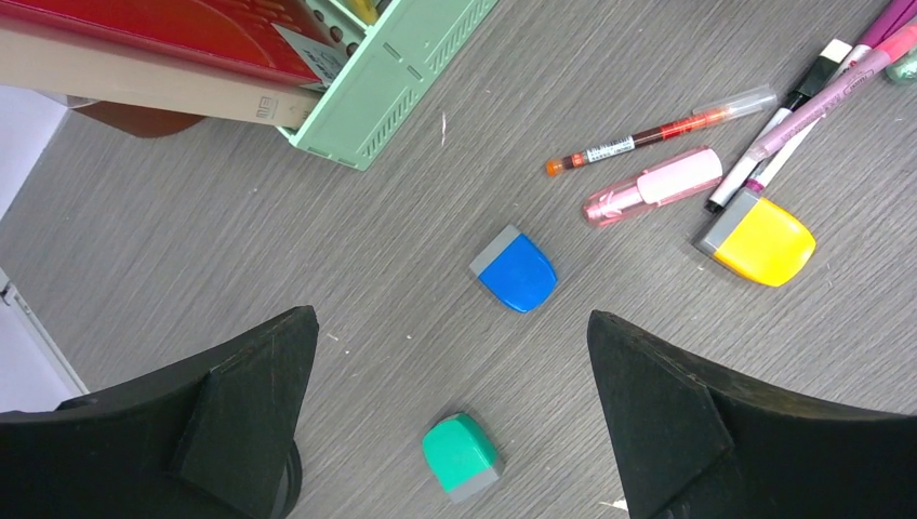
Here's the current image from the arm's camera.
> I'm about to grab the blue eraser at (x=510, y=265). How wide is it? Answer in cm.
5.3
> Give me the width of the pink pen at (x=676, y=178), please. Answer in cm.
2.5
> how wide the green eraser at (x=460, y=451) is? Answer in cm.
4.4
